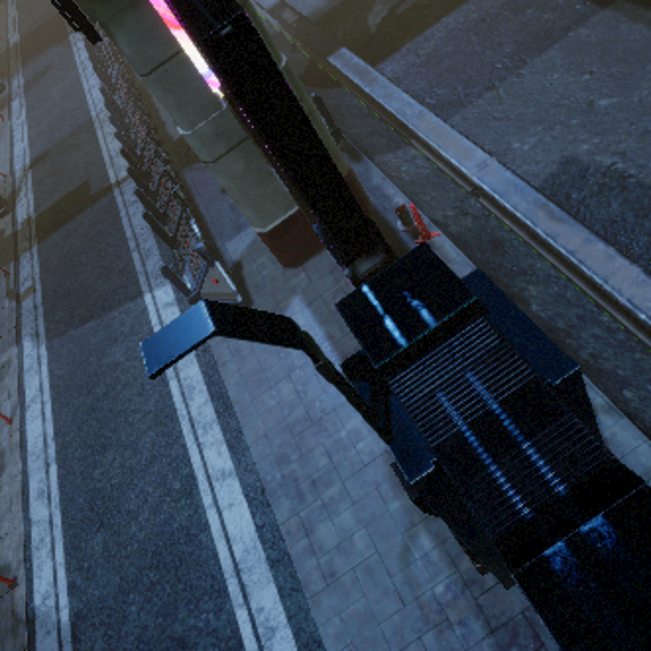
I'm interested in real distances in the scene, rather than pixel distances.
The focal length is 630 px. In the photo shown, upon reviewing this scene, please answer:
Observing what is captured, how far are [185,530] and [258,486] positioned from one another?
143 cm

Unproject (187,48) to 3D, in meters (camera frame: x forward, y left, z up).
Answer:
(22.84, 4.94, 10.05)

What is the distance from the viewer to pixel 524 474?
4.81 meters

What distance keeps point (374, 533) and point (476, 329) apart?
4343 mm

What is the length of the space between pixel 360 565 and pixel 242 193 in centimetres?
664

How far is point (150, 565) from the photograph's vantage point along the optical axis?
10.4m

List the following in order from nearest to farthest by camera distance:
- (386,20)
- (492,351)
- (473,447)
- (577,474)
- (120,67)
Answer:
(577,474)
(473,447)
(492,351)
(386,20)
(120,67)

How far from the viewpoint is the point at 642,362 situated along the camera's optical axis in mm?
9513

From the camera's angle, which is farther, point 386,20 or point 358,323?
point 386,20

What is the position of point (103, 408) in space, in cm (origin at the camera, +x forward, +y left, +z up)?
(1329, 458, -170)

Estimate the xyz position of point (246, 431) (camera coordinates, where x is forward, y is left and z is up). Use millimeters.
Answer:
(11109, 1355, -1851)

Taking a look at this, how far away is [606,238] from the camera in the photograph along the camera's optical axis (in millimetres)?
11254

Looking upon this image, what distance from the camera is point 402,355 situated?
5633 millimetres

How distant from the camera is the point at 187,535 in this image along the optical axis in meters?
10.4

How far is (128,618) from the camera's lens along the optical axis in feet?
32.9

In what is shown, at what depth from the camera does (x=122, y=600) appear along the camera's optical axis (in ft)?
33.7

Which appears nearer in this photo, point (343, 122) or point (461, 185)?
point (461, 185)

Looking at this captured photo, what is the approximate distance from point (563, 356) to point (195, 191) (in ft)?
43.2

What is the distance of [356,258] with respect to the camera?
8.41 metres

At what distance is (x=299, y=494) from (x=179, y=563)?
226cm

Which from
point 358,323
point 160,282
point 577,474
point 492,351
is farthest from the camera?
point 160,282

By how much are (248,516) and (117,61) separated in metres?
19.4
